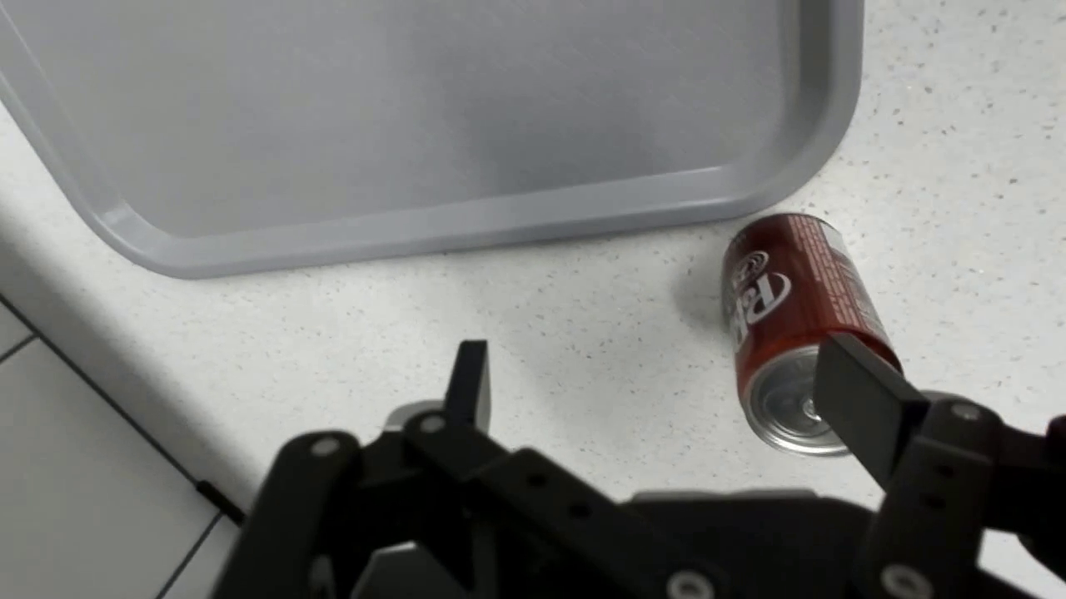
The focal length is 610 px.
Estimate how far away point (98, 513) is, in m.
0.450
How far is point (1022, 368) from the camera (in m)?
0.309
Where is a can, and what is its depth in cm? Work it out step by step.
Pixel: (794, 292)
Edge pixels: (735, 367), (872, 304)
Size in the image = sqrt((872 - 735)^2 + (367 - 304)^2) = 151 px
Real size ≈ 5.7 cm
Depth = focal length * real size / size in the image = 610 * 5.7 / 151 = 23.0 cm
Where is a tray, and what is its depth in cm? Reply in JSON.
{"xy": [268, 134], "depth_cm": 31.7}
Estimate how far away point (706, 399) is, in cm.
35.9
